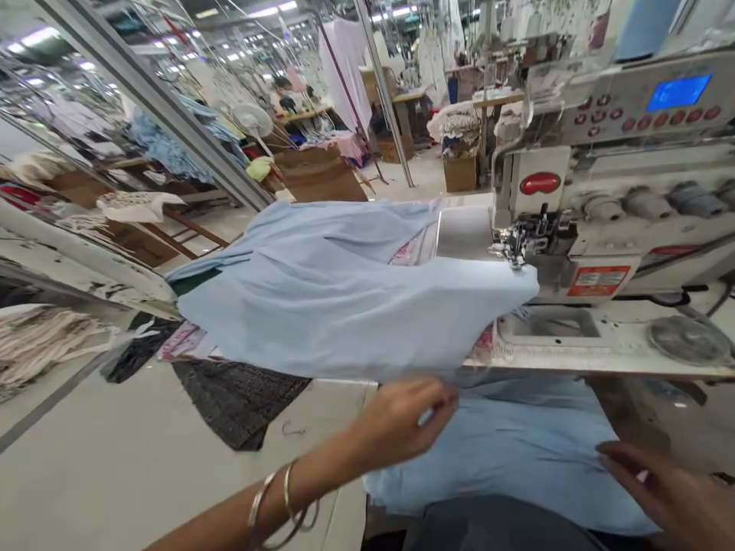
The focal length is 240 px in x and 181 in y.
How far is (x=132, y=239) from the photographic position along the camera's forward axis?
2.256m

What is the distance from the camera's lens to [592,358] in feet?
0.753

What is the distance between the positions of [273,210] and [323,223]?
200 millimetres

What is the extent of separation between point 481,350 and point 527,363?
0.058 m

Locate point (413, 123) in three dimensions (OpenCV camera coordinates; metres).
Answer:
(0.715, -3.095, 3.595)

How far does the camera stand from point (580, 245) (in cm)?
20.2

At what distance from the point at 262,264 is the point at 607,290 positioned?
0.528m

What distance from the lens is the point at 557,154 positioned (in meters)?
0.166

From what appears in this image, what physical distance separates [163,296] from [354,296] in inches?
13.56

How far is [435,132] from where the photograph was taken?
2.183 metres

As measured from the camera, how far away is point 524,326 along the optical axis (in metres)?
0.306

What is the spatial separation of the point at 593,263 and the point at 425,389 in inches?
9.76

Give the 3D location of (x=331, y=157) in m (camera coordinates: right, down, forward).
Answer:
(-0.237, -1.129, 1.824)

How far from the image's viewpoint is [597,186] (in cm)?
17.0

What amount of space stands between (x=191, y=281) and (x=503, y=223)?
0.601 m

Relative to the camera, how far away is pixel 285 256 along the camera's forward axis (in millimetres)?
472

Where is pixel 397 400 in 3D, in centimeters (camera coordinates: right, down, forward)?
(3.0, 15.6, 22.6)

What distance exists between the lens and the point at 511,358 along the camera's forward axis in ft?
0.870
